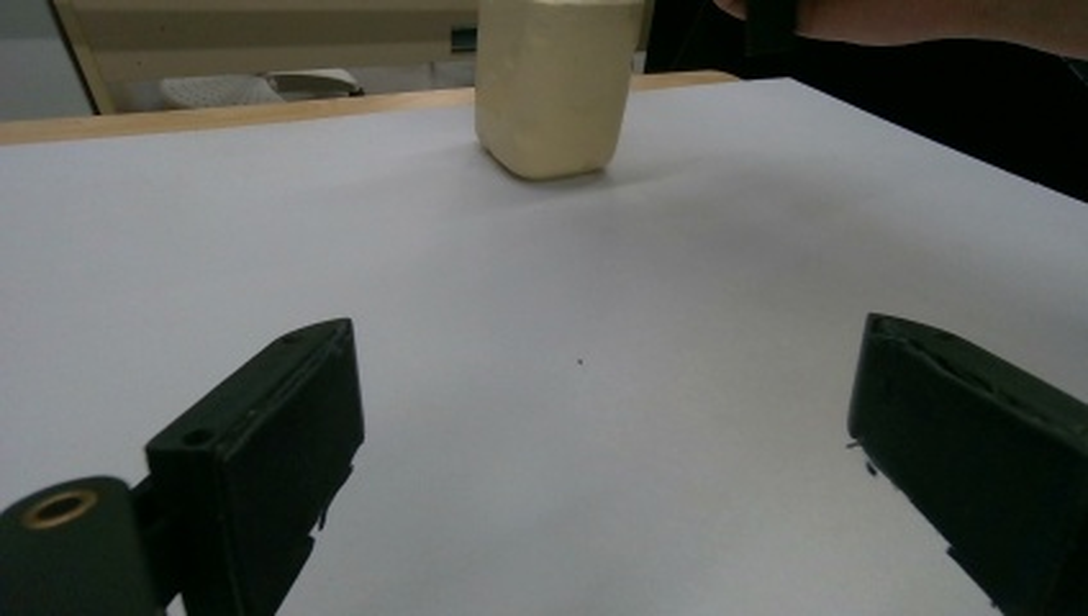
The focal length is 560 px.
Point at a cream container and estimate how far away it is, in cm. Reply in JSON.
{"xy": [558, 78], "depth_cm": 32.0}
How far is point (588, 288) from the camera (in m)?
0.29
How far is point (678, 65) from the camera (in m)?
1.39
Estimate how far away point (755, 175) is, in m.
0.42
